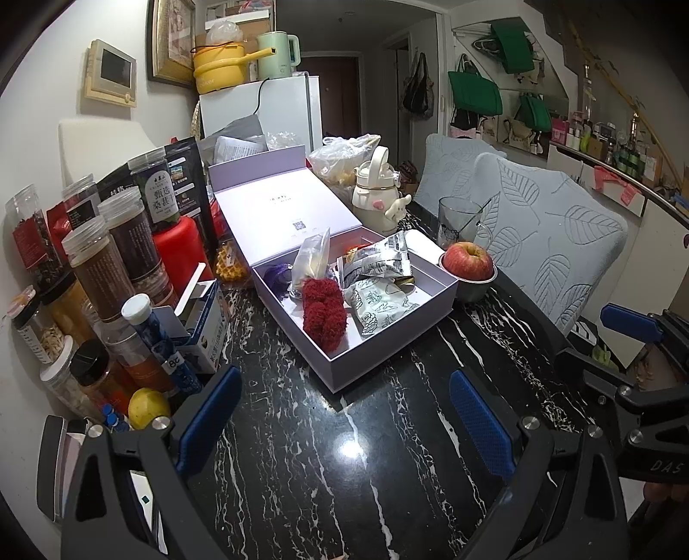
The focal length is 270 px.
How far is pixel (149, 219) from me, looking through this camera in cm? around 28.0 cm
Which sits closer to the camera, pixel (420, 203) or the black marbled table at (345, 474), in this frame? the black marbled table at (345, 474)
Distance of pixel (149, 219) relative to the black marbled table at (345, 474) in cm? around 38.8 cm
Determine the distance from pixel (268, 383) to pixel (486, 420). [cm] around 27.1 cm
